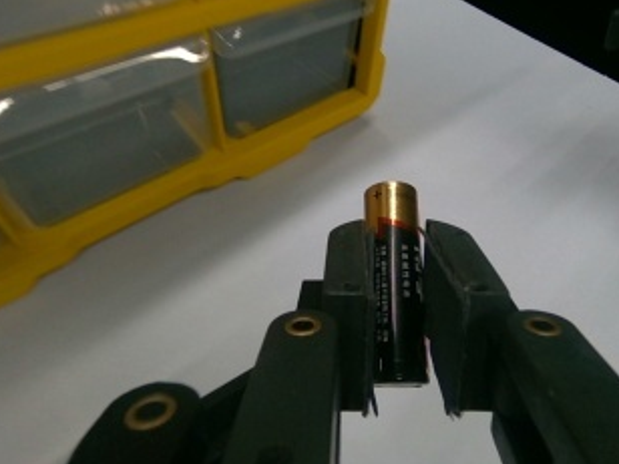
Operator: I'd like to know which is nearer the camera: the point at 288,117 or the point at 423,376.
Robot: The point at 423,376
Operator: what depth is the point at 15,137 at
Robot: 0.205 m
Operator: How far does the point at 515,382 lie from the point of view of this shot?
Robot: 0.064 m
